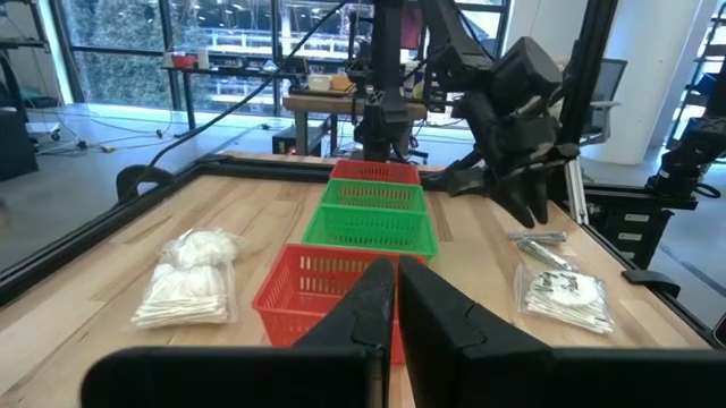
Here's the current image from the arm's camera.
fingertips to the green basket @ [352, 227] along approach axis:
375 millimeters.
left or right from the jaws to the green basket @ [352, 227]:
Left.
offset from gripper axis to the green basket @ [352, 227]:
Left by 30 millimeters, then down by 145 millimeters.
